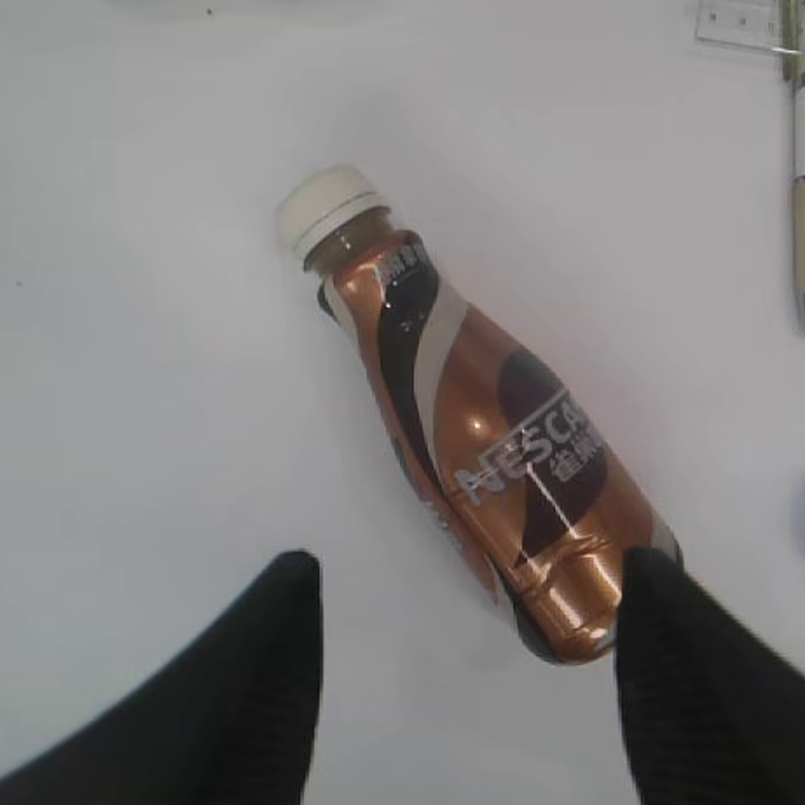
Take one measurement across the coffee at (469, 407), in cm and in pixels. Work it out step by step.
True size: about 5.1 cm
Edges: (399, 458), (538, 358)
Size in the image = sqrt((538 - 399)^2 + (458 - 358)^2) = 171 px
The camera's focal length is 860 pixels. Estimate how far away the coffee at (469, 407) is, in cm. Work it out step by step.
Depth = focal length * true size / size in the image = 860 * 5.1 / 171 = 25.6 cm
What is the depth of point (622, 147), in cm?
29.7
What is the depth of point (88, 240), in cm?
29.1
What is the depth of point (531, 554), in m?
0.244
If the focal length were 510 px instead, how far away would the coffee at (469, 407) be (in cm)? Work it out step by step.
Depth = focal length * true size / size in the image = 510 * 5.1 / 171 = 15.2 cm
